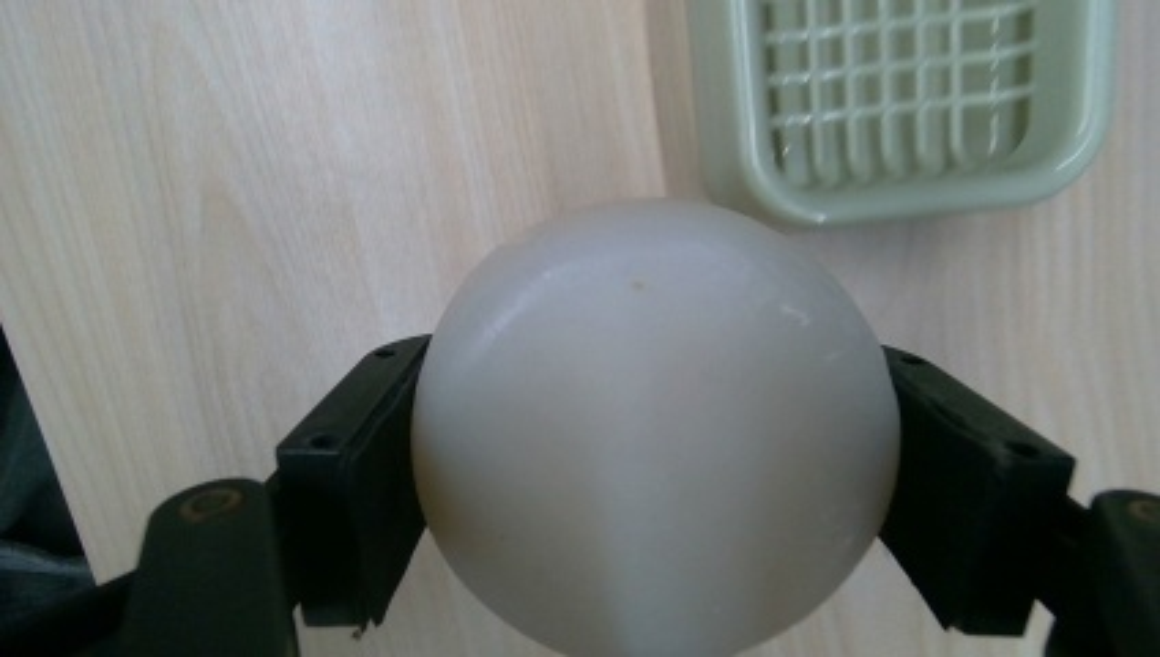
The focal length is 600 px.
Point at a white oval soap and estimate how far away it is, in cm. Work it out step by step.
Position in the image: (655, 442)
Opposite edges: (414, 428), (898, 428)
Apparent size = 898 - 414 = 484 px
Actual size ≈ 6.3 cm
Depth = focal length * actual size / apparent size = 600 * 6.3 / 484 = 7.8 cm
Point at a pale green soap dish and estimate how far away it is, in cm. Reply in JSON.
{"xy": [819, 138], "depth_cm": 13.6}
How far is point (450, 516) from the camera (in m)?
0.078
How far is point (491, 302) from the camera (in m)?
0.072
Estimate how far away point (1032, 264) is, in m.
0.170
